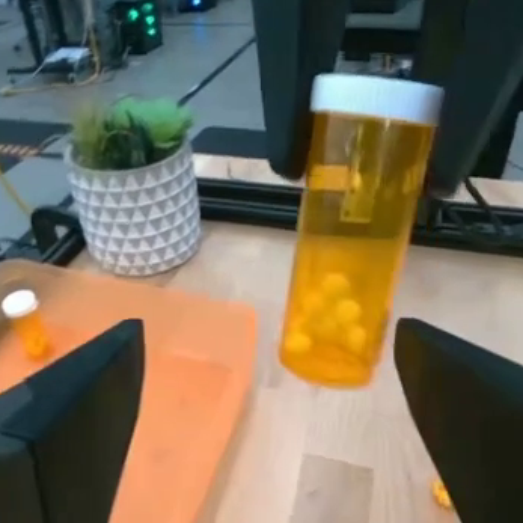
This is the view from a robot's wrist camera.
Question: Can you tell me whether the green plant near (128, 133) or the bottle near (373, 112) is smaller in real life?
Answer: bottle

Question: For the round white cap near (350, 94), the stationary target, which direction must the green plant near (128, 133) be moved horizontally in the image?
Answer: right

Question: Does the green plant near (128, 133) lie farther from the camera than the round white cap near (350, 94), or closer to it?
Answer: farther

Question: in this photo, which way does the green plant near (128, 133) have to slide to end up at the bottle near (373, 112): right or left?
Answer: right

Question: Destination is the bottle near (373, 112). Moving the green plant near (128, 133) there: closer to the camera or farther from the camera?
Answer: closer

